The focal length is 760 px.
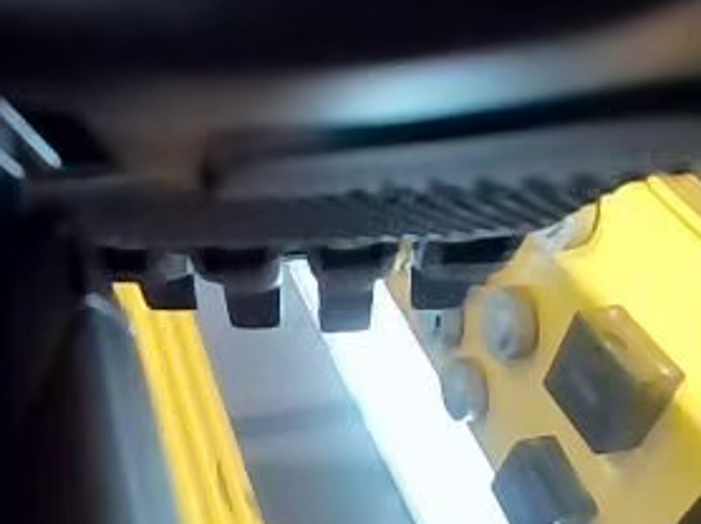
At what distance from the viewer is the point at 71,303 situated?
6.1cm

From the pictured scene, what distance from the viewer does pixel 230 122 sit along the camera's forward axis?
0.056 metres

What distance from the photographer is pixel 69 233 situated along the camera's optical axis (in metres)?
0.063

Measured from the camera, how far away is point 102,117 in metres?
0.054

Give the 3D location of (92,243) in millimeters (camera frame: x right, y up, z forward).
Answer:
(-23, 2, 68)

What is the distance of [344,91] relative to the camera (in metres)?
0.056

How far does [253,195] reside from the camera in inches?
2.53

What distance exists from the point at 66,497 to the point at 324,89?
35 mm

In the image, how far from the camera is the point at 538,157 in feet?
0.209

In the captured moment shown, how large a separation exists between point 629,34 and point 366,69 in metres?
0.016

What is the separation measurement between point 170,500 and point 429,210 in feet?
0.130

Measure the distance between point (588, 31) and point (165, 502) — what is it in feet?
0.176

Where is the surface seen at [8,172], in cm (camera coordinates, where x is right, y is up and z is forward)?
(-2.5, 0.7, 5.6)

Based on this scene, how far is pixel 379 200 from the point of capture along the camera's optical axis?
7.0 centimetres

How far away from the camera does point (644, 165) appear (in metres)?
0.065

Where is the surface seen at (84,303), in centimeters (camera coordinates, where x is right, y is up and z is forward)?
(-2.2, -0.3, 6.3)
